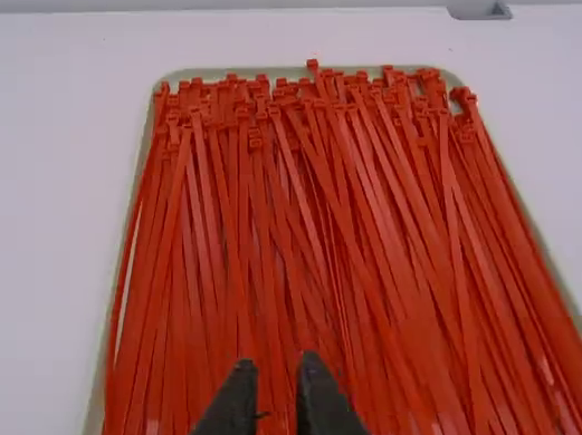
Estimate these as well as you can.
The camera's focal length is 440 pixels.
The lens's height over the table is 9.0 in.
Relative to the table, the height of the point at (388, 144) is 0.6 in.
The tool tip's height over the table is 5.2 in.
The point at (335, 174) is 0.7 in above the table.
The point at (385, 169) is 0.6 in above the table.
